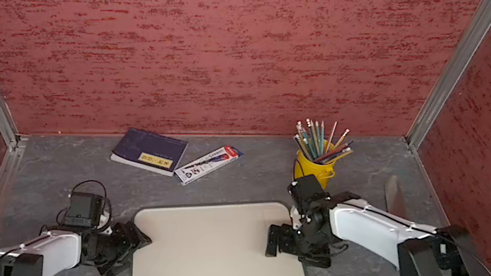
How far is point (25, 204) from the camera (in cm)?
108.5
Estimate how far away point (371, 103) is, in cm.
117.5
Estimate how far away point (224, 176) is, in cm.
115.2
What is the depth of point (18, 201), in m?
1.089
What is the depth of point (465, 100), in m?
1.051
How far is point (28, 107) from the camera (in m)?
1.193
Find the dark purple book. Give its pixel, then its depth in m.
(144, 151), 1.187 m
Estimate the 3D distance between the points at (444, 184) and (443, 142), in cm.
11.4
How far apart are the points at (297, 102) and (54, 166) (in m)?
0.700
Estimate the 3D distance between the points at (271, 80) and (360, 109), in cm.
28.5
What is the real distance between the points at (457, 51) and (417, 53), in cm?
8.7
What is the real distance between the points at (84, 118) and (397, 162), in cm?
90.8
